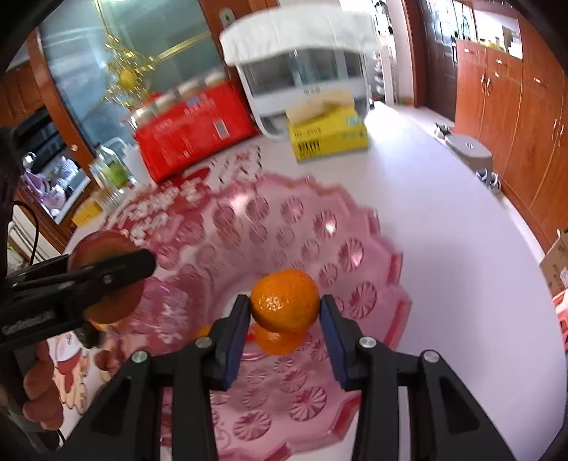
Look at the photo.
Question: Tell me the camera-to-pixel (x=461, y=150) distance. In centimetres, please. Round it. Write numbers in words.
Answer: Eighty centimetres

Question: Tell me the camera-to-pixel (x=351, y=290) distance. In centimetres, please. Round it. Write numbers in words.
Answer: Sixteen centimetres

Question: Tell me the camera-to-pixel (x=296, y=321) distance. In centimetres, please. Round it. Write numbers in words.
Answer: Ten centimetres

